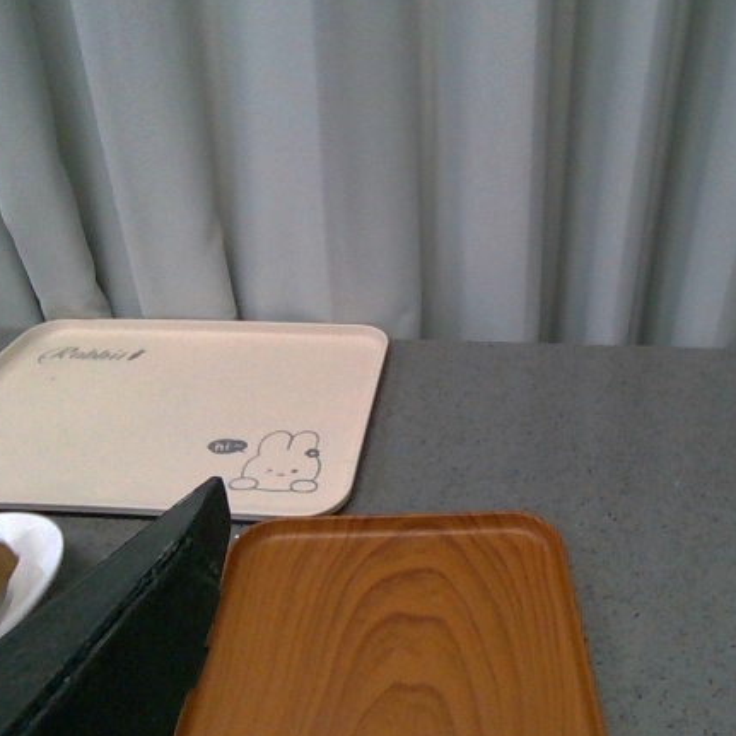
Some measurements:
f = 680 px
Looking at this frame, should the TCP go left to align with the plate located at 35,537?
yes
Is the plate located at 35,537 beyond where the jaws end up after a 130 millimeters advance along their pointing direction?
yes
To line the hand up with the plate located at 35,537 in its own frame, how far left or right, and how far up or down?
left: 267 millimeters, then down: 254 millimeters
